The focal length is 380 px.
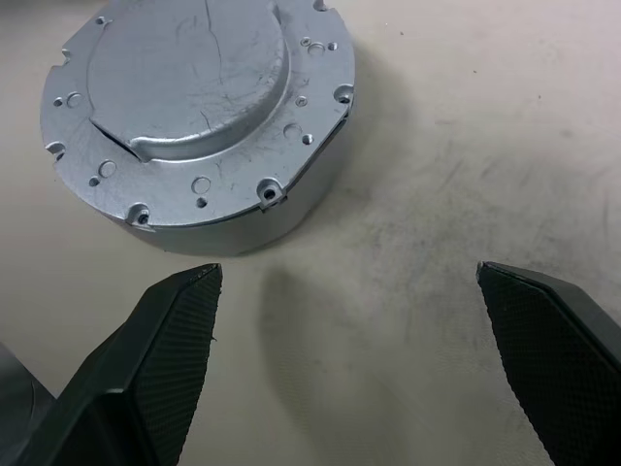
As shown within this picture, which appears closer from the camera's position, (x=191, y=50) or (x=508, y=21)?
(x=191, y=50)

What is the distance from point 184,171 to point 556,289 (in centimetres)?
9.2

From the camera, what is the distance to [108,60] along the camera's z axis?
0.112 meters

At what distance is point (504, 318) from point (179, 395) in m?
0.071

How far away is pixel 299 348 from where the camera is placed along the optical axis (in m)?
0.118

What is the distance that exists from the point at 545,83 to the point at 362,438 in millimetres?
143

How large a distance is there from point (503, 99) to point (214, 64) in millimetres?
107

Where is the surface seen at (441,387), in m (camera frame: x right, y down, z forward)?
(0.039, 0.044, 0.110)

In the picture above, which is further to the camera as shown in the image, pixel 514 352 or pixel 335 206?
pixel 335 206

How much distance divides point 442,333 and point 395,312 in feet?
0.051

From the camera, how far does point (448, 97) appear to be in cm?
14.6

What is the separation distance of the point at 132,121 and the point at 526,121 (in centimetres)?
13.4

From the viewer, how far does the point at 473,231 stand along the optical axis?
127 millimetres

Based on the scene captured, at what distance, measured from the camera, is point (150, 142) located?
0.332ft

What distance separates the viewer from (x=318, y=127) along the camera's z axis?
0.107 m

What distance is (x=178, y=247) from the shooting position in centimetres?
12.1

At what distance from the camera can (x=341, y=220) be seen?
133 mm

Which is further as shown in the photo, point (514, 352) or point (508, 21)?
point (508, 21)

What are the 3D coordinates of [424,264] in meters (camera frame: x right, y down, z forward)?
(0.038, 0.010, 0.125)

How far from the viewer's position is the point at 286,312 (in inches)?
4.83

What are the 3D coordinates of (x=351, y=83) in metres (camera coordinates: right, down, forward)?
(0.013, -0.044, 0.112)
